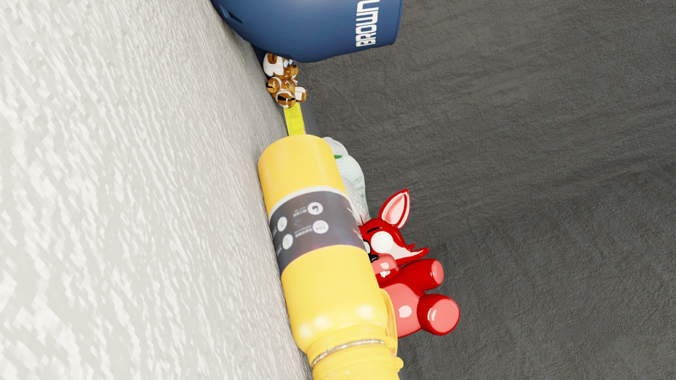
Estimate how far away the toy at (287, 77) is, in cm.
83.4
